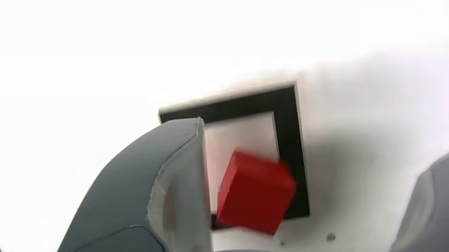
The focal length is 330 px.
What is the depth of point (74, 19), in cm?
21.4
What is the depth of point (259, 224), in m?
0.220
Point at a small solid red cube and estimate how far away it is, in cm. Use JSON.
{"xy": [257, 191], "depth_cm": 21.1}
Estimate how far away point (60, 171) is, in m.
0.253
